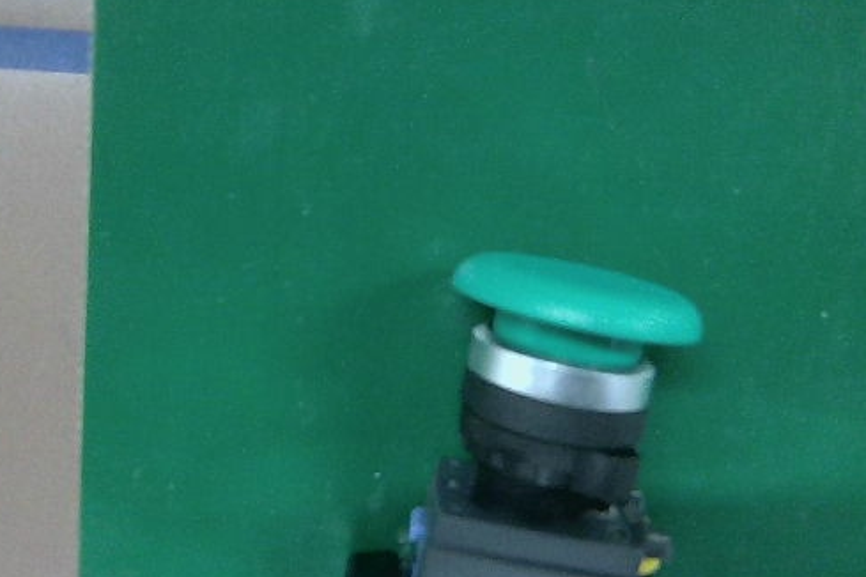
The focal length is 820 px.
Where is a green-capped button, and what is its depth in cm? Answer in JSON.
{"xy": [581, 315], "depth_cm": 11.6}
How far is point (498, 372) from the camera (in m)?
0.12
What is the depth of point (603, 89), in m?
0.14
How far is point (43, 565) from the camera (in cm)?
21.4
